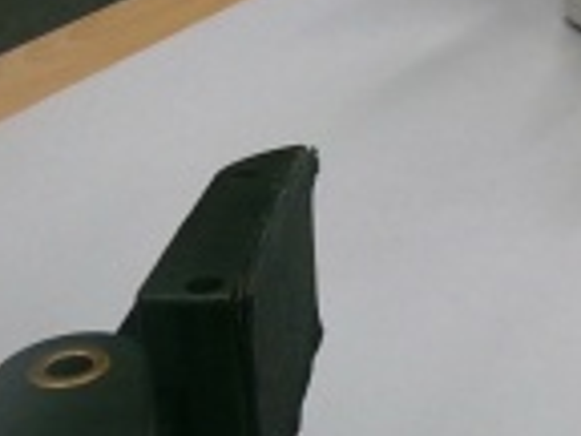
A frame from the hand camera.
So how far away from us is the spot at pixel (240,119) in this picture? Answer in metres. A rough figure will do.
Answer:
0.42 m.
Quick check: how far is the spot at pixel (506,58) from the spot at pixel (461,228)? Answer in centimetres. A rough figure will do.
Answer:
13 cm.
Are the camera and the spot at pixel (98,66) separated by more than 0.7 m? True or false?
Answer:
False.
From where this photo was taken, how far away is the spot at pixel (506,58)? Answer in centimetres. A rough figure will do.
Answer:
45 cm.
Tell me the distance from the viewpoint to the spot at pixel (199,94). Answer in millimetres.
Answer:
436 mm.
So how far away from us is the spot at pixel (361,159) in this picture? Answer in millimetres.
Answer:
396 mm.
